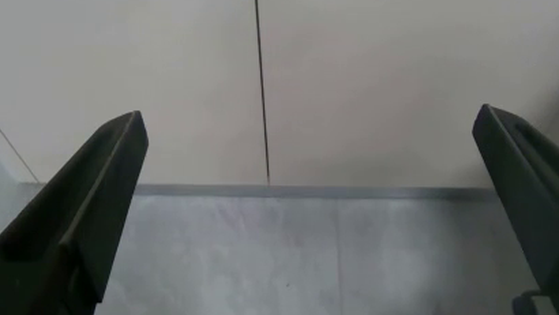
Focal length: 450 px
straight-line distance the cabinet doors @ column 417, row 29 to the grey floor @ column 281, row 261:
0.497 m
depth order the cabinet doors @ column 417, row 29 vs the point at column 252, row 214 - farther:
the point at column 252, row 214
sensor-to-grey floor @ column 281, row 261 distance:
0.834 m
